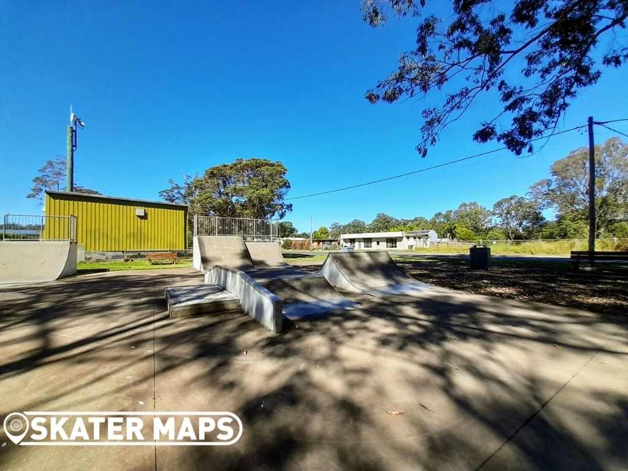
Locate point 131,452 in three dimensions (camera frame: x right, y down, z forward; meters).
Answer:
(-1.23, 1.47, 1.76)

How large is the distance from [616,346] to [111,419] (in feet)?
19.2

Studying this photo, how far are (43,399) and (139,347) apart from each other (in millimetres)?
1137

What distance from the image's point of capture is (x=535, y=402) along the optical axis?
234 centimetres

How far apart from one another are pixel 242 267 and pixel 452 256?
2188 centimetres

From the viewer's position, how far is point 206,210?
94.3 feet

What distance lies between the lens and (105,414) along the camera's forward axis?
211 centimetres

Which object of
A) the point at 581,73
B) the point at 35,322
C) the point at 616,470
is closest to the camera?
the point at 616,470

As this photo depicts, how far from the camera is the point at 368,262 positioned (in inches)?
332

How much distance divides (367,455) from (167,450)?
137 centimetres

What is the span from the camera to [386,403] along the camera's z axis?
2314 mm

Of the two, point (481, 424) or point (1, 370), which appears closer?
point (481, 424)

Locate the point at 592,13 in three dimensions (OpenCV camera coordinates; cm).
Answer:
(661, -528, 618)

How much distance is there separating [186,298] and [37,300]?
409 cm

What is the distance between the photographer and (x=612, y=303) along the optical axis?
5520 mm

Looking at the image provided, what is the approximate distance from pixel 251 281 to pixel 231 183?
86.7ft

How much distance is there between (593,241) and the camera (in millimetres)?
12820

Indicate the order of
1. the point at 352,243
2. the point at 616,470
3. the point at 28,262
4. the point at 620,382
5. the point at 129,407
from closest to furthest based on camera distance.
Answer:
the point at 616,470
the point at 129,407
the point at 620,382
the point at 28,262
the point at 352,243

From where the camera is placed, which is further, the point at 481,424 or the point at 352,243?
the point at 352,243

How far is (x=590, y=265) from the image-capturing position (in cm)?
1115

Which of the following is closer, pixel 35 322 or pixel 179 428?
pixel 179 428

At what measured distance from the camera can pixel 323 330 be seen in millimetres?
4109

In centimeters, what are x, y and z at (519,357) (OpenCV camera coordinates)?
(254, 150, 321)
